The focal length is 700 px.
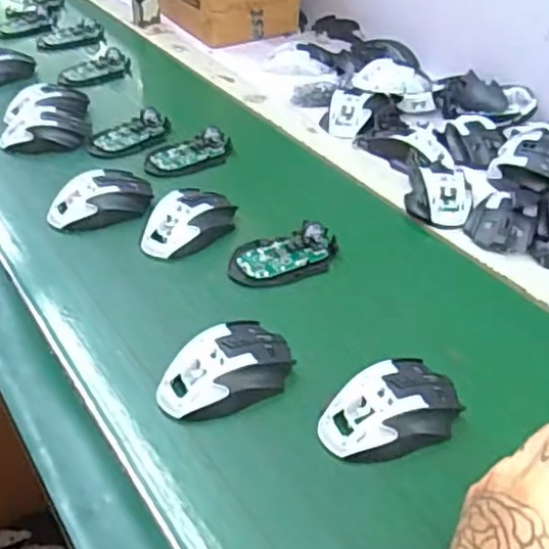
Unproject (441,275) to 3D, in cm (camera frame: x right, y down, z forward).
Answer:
(16.8, 0.1, 70.2)

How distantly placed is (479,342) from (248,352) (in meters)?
0.208

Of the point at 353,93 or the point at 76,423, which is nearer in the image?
the point at 76,423

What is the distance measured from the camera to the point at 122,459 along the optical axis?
0.528m

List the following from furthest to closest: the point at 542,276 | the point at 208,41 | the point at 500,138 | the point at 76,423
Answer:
the point at 208,41, the point at 500,138, the point at 542,276, the point at 76,423

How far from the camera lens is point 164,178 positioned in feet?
2.786

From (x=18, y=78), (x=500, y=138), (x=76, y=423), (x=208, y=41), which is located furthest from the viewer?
(x=208, y=41)

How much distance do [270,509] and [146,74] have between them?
0.804 m

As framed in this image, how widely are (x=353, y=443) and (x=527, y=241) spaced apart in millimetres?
320

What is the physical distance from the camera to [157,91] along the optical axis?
1066 millimetres

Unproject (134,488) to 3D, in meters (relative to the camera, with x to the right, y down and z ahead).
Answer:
(-0.101, 0.155, 0.511)

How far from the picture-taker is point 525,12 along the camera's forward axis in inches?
35.70

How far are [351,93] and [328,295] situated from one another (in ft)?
1.281

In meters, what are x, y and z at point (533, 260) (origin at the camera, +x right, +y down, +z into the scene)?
(0.266, -0.015, 0.713)

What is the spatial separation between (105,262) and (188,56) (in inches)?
22.04

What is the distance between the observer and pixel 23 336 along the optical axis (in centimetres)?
64.8

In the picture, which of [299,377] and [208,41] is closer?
[299,377]

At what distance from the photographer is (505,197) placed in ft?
2.441

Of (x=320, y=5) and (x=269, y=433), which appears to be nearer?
(x=269, y=433)

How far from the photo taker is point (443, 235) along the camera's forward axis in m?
0.750

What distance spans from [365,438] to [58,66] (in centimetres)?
86.4

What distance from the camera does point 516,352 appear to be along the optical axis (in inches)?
23.88

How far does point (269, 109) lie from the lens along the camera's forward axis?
1.004m
